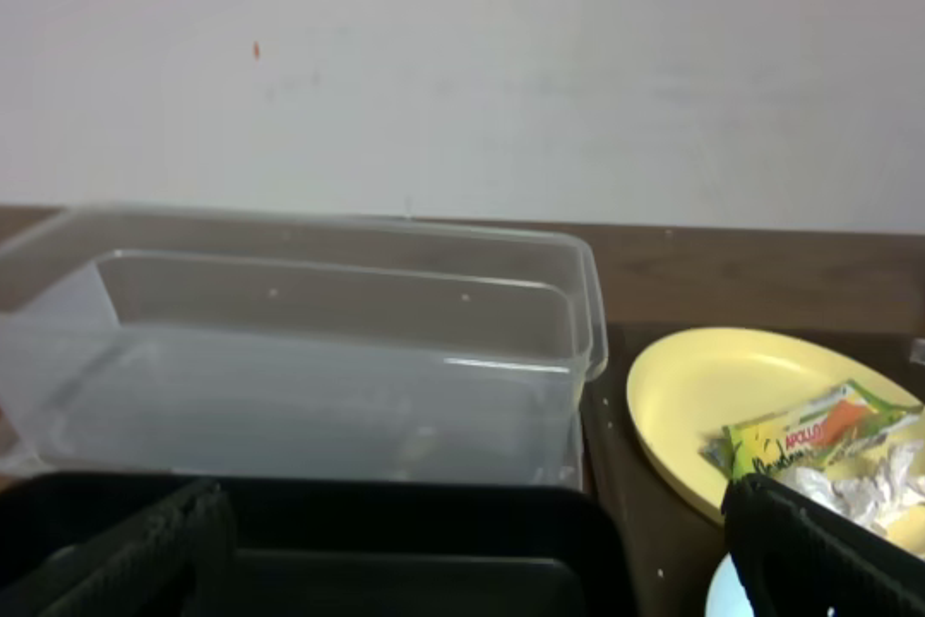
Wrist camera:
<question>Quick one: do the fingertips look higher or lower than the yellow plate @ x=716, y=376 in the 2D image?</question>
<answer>lower</answer>
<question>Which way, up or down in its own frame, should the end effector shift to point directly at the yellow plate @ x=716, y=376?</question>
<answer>down</answer>
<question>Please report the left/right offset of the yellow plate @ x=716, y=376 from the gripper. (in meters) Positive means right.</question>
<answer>0.166</answer>
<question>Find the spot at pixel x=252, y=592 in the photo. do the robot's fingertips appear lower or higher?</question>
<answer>higher</answer>
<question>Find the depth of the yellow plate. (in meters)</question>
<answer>0.381</answer>
